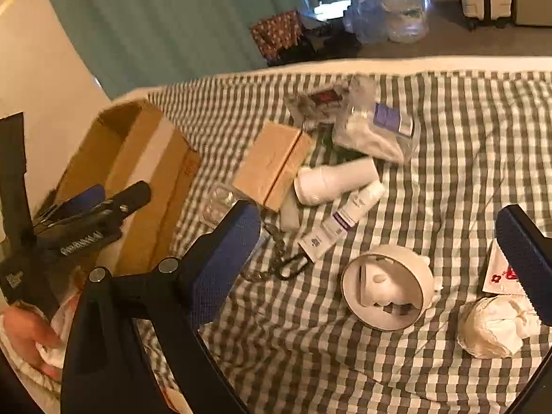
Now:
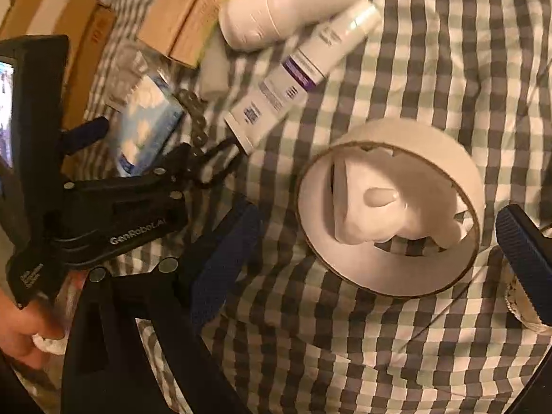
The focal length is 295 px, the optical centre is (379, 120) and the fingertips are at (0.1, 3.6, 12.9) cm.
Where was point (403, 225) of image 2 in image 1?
[394, 294]
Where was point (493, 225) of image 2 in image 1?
[449, 298]
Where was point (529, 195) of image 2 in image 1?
[471, 281]
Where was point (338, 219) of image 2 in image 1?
[362, 293]
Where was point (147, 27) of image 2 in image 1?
[241, 181]
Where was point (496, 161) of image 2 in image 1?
[449, 264]
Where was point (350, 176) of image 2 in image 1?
[366, 270]
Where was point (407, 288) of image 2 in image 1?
[399, 328]
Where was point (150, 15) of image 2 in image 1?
[238, 169]
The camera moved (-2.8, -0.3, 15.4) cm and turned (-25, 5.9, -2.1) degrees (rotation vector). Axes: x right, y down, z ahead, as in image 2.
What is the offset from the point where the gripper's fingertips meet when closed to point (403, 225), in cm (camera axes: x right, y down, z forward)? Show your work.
Same point in image 1: (394, 294)
Lens distortion: too large to triangulate
Depth ≈ 13.2 cm
Right of the camera ≈ 1.2 cm
Down from the camera ≈ 4.9 cm
From the fingertips = (right, down, depth) - fingertips = (1.2, 4.9, 13.2) - (0.1, 3.6, 12.9) = (1.1, 1.3, 0.3) cm
Between the fingers? maybe
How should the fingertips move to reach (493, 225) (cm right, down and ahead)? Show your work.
Same point in image 1: (449, 298)
Lens distortion: large, but it mostly cancels out here
Corrected for the turn = (449, 298) rotated by (25, -5.9, 2.1) degrees = (406, 152)
Disparity in x = 406 - 493 = -87 px
Pixels from centre = 406 - 379 = 27 px
Depth = (focal length * move right - pixels from centre * move ahead) / disparity = (295 * (-2.8) - 27 * 15.4) / (-87) = (-826 - 415.8) / (-87) = -1241.8 / (-87) = 14.3 cm
Right of the camera ≈ 6.2 cm
Down from the camera ≈ 5.7 cm
From the fingertips = (right, down, depth) - fingertips = (6.2, 5.7, 14.3) - (0.1, 3.6, 12.9) = (6.1, 2.1, 1.4) cm
Between the fingers? no
